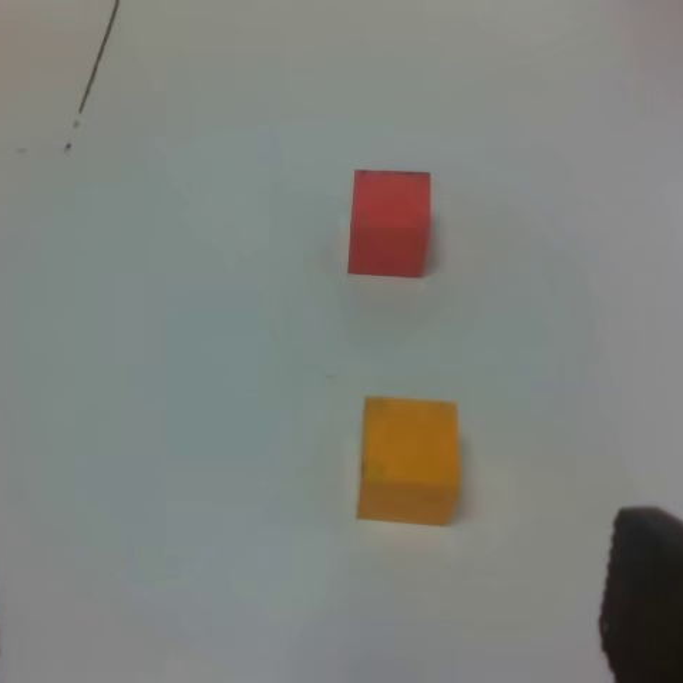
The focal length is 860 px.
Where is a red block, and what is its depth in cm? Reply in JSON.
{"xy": [392, 199], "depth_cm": 44.6}
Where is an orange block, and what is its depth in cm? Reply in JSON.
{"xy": [410, 440], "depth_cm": 36.1}
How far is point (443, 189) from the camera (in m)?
0.511
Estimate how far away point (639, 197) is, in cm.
50.7
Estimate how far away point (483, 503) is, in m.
0.383
